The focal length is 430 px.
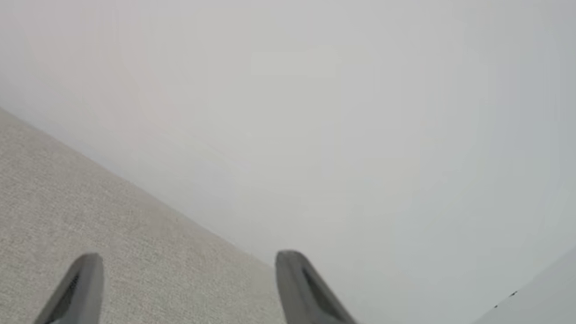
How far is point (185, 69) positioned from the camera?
0.553m

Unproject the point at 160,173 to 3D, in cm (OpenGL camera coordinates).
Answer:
(-17.8, -1.5, -60.0)

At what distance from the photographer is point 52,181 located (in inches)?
13.34

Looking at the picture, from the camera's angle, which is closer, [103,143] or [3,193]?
[3,193]

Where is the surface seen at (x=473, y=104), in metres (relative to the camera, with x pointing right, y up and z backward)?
(0.248, 0.077, -0.663)

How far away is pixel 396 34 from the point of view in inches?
23.59

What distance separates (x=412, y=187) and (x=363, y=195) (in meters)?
0.074

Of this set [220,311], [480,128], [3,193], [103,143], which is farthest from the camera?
[480,128]

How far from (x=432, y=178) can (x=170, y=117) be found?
0.396m

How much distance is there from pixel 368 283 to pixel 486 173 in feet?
0.808

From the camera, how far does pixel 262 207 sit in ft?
2.158

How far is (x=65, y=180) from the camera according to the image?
1.171 ft

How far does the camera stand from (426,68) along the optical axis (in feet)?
2.059

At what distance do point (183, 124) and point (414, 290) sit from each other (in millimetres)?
490

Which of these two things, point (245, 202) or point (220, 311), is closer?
point (220, 311)

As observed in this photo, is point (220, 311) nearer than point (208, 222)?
Yes

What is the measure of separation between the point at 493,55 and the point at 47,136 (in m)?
0.566

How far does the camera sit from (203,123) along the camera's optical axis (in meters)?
0.586

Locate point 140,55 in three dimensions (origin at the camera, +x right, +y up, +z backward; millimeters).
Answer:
(-182, 134, -533)

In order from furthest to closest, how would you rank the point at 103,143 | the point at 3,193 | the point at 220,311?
the point at 103,143 → the point at 220,311 → the point at 3,193

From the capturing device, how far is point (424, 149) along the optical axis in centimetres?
67.6

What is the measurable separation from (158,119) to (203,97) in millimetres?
67

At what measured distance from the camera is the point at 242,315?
0.361m
